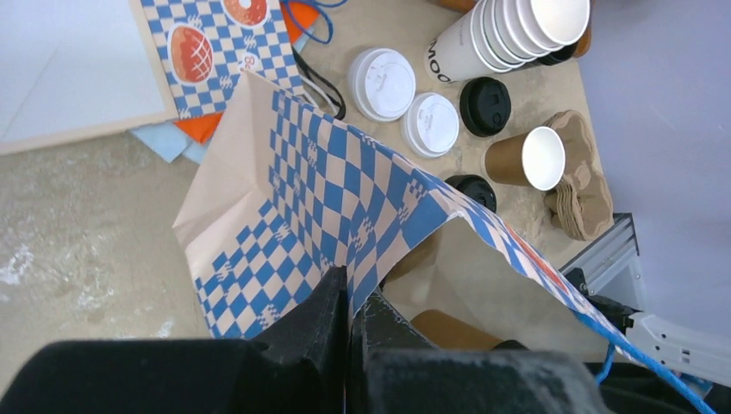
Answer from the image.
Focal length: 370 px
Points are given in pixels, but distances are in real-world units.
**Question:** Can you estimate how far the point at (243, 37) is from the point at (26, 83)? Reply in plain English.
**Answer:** Roughly 18.7 centimeters.

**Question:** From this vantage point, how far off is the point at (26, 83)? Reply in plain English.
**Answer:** Around 31.2 centimeters.

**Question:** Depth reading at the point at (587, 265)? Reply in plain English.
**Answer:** 71.5 centimeters, roughly.

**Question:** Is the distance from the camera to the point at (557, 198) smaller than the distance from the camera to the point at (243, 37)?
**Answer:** no

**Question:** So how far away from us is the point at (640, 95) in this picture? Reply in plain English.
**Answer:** Its depth is about 66.6 centimeters.

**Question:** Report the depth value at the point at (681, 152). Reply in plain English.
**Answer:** That's 64.9 centimeters.

